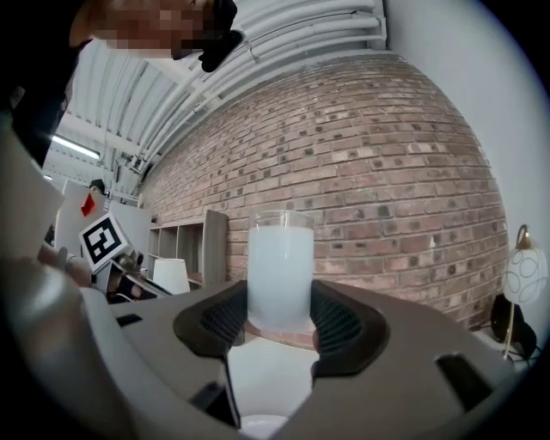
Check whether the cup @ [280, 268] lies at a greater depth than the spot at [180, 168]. no
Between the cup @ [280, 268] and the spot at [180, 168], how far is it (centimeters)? 157.2 centimeters
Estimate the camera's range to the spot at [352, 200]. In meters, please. 0.426 meters
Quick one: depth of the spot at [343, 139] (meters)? 0.476 meters
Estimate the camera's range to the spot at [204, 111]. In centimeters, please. 117.8 centimeters
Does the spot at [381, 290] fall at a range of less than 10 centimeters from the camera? no
